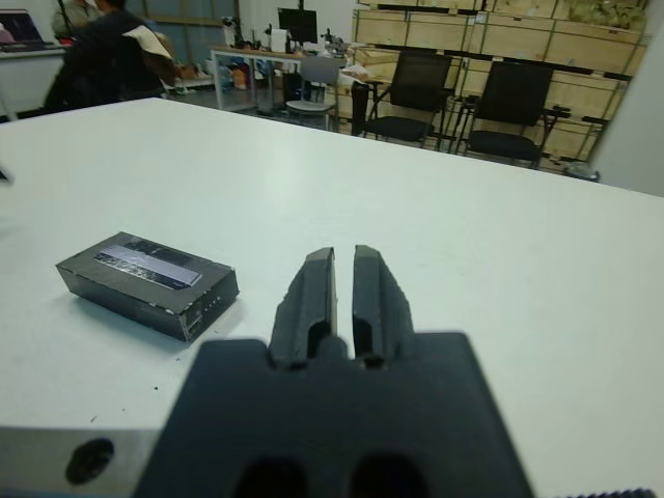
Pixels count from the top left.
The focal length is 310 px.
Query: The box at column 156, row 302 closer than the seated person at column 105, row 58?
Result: Yes
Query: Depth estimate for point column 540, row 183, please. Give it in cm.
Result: Depth: 50.0cm.
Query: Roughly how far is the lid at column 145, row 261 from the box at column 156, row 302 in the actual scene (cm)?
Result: About 5.0cm apart.
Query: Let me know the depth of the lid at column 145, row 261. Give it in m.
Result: 0.230m.
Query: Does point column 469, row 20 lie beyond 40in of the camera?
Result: Yes
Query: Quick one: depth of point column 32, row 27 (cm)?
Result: Maybe 186.1cm.
